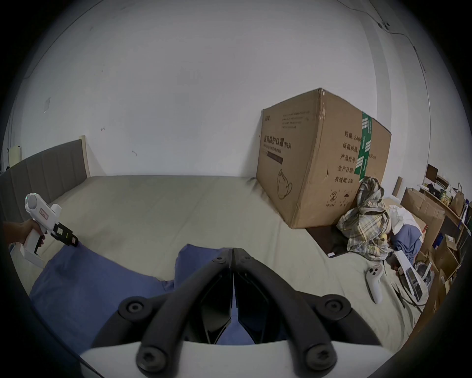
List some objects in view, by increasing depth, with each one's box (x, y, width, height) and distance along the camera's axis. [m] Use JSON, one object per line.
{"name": "large cardboard box", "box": [256, 89, 135, 139], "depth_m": 0.372}
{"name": "black flat laptop", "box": [306, 225, 42, 33], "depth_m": 0.402}

